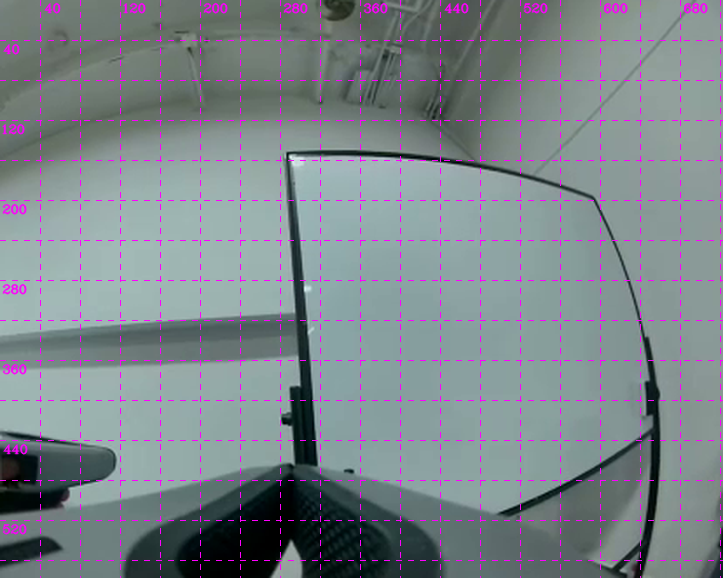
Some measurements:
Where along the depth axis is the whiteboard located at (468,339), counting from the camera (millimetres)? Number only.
559
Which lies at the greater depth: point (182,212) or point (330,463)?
point (182,212)
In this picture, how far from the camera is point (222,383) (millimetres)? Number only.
962
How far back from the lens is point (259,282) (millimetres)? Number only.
1056
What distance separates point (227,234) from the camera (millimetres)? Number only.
1098
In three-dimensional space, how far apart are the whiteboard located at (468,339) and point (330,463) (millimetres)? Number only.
375
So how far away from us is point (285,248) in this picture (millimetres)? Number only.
1166
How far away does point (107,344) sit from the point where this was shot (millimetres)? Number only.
823
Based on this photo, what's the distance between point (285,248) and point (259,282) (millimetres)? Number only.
206
